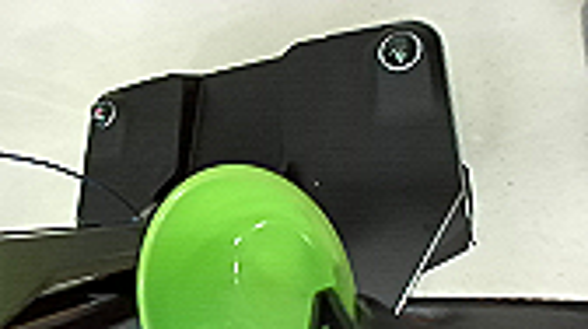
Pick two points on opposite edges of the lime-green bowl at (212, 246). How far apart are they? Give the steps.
True size ≈ 11.1 cm
Edge pixels: (141, 246), (341, 246)
Size in the image = 341 - 141 = 200 px
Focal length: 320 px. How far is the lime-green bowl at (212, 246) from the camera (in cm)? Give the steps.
Depth = focal length · true size / size in the image = 320 · 11.1 / 200 = 17.8 cm
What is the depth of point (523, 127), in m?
0.61
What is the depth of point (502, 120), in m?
0.63
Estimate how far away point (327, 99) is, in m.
0.45
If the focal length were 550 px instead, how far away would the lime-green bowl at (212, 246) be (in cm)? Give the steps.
Depth = focal length · true size / size in the image = 550 · 11.1 / 200 = 30.5 cm
